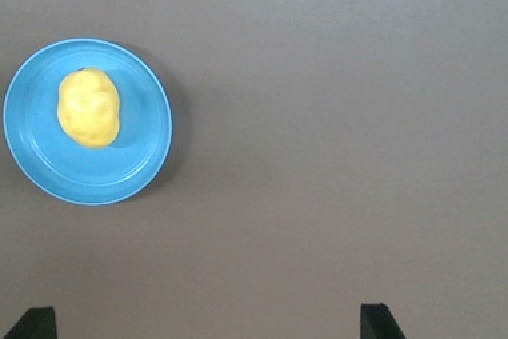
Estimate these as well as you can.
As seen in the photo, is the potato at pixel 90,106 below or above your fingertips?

The potato at pixel 90,106 appears above the fingertips in the photo.

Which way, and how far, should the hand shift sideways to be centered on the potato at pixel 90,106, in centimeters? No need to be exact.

Something like 15 centimeters left.

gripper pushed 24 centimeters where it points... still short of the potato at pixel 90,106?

yes

